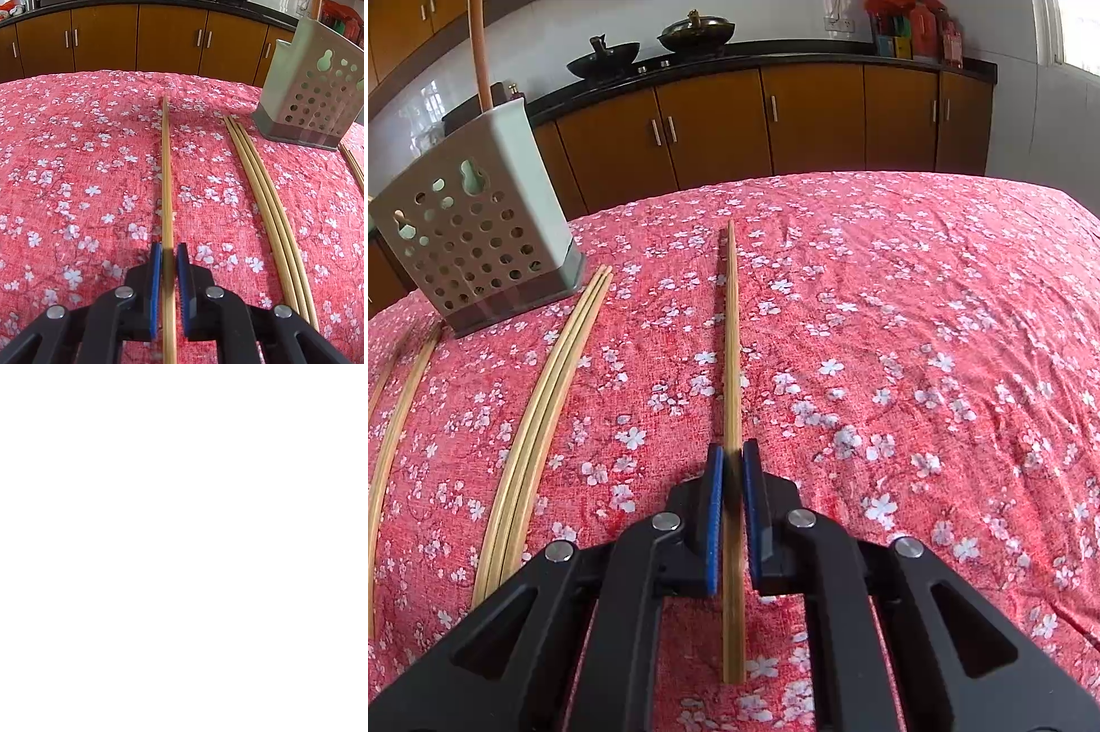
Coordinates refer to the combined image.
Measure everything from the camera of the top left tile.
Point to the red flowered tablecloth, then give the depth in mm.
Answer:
(26, 185), 145 mm

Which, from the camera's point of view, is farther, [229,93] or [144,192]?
[229,93]

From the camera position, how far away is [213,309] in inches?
2.62

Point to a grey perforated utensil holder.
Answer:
(315, 95)

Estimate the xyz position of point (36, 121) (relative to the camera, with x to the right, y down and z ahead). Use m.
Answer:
(-0.162, -0.071, 0.203)

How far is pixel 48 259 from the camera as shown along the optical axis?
0.111 m

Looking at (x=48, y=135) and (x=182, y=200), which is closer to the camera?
(x=182, y=200)

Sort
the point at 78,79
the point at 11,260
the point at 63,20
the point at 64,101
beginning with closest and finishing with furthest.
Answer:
the point at 11,260
the point at 64,101
the point at 78,79
the point at 63,20

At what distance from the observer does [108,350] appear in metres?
0.043

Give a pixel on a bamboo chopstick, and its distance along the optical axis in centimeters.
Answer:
(167,178), 16.6 centimeters

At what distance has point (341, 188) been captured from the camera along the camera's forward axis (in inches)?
7.89

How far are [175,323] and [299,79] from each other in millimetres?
226

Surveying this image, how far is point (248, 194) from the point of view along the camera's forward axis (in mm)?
173

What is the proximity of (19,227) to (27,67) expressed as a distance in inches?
57.63

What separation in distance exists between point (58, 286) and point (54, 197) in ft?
0.222

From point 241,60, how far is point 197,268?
4.663 feet

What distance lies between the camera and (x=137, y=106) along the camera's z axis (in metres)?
0.240

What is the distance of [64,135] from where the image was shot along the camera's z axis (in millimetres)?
191

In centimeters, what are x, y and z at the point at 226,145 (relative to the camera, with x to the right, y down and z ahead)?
(4.4, -3.5, 21.2)

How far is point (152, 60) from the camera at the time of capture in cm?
116.8
